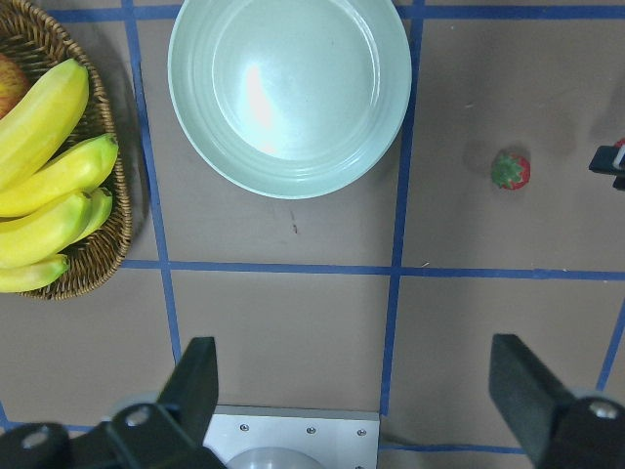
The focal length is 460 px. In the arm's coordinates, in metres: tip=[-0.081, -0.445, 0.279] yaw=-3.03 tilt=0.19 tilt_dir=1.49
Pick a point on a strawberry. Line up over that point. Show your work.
Strawberry: pixel (511, 166)
Spot straight below the gripper: (350, 163)
Error right in the picture ~ 0.136 m
Error up in the picture ~ -0.003 m
Picture right, in the arm's axes = (cos(yaw), sin(yaw)) = (cos(-3.03), sin(-3.03)) = (-0.994, -0.111)
Picture up, in the arm's axes = (-sin(yaw), cos(yaw)) = (0.111, -0.994)
Move = error right * picture right + error up * picture up = 0.136 * (-0.994, -0.111) + (-0.003) * (0.111, -0.994) = (-0.136, -0.012) m
Target = tip + move = (-0.081, -0.445) + (-0.136, -0.012) = (-0.217, -0.457) m
Distance to move = sqrt((-0.136)**2 + (-0.012)**2) = 0.137 m
Lined up before moving (within 0.02 m)? 0.137 >= 0.02, so no
